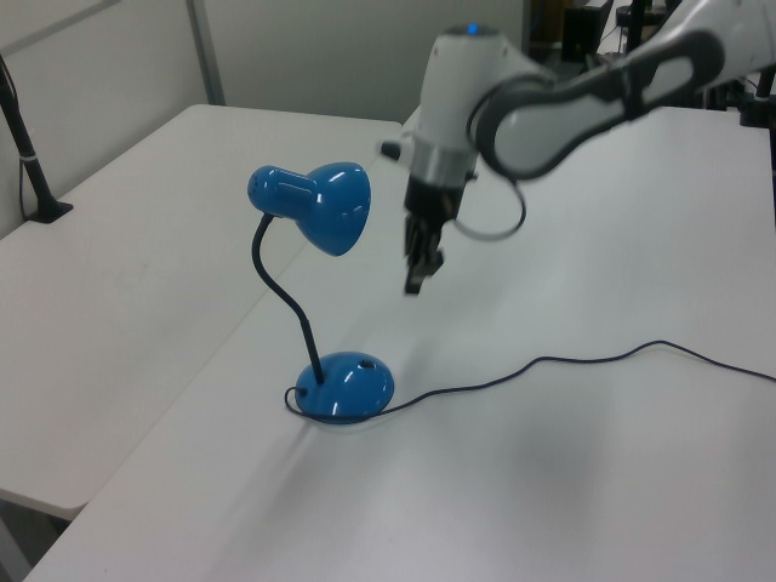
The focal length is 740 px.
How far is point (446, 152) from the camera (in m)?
0.892
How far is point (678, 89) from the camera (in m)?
0.758
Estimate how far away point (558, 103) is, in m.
0.770
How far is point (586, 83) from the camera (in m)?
0.764
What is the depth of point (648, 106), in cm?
76.7
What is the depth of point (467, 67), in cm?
84.2
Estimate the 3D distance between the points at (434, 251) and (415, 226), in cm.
6.2
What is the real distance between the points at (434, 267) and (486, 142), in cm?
21.8
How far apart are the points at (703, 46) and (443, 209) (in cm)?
34.7
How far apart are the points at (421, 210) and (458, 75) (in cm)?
17.7
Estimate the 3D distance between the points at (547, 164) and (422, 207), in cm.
19.5
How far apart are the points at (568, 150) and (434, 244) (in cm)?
22.9
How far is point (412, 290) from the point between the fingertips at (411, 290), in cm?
1.7
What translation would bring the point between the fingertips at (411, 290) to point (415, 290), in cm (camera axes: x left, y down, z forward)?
-0.5, 0.0, -1.7
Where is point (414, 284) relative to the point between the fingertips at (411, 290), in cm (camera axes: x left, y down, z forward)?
-0.3, -0.8, -2.2
